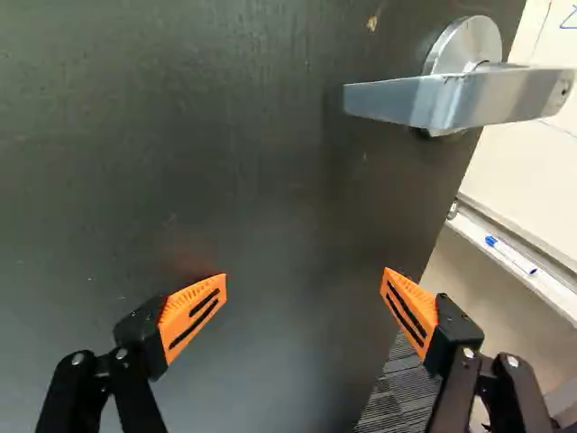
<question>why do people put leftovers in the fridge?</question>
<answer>the cold slows down bacteria so the food stays good for longer.</answer>
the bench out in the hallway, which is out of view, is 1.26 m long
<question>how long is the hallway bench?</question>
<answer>the hallway bench is 1.26 m long.</answer>
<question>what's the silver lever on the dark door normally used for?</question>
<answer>opening the door</answer>
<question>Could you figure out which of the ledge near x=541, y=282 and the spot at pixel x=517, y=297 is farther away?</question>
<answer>The spot at pixel x=517, y=297</answer>
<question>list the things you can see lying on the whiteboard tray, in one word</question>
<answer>marker</answer>
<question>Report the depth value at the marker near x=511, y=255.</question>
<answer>0.473 m</answer>
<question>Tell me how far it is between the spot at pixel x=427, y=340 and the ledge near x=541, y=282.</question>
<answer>0.512 m</answer>
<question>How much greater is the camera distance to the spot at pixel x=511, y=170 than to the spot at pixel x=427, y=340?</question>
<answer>0.378 m</answer>
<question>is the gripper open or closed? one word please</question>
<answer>open</answer>
